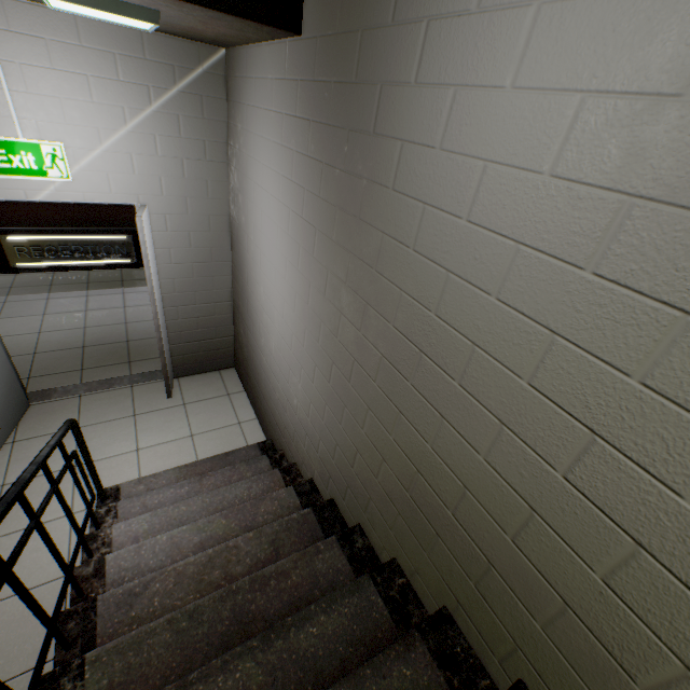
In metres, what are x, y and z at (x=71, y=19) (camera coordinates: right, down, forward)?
(-1.89, -2.25, 2.39)

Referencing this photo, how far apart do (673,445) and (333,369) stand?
1528 millimetres

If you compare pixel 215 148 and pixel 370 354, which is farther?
pixel 215 148

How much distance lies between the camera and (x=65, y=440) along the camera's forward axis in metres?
3.40

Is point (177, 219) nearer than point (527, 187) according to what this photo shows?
No

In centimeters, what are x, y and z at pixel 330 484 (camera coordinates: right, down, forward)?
(-10, 96, 238)

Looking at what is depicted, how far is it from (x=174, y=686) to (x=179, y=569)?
67cm

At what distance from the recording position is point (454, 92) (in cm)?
103

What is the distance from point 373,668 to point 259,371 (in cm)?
267

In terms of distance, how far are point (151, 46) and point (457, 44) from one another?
282 cm

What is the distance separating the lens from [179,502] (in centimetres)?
254

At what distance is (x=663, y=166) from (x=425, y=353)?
82 centimetres

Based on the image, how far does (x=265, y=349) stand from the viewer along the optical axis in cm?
324

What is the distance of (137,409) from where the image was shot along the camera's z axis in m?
3.85

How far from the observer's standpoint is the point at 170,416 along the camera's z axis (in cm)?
384

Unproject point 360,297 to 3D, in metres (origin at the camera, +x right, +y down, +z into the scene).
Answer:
(0.08, -0.23, 1.67)

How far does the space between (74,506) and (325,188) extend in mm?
3265

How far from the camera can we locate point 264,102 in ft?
7.59

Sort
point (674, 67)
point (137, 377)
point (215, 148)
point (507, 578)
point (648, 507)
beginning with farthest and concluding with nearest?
point (137, 377) → point (215, 148) → point (507, 578) → point (648, 507) → point (674, 67)

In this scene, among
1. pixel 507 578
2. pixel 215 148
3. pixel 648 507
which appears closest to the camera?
pixel 648 507

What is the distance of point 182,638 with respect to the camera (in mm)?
1519

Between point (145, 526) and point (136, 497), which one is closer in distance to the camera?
point (145, 526)

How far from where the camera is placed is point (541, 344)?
924 millimetres
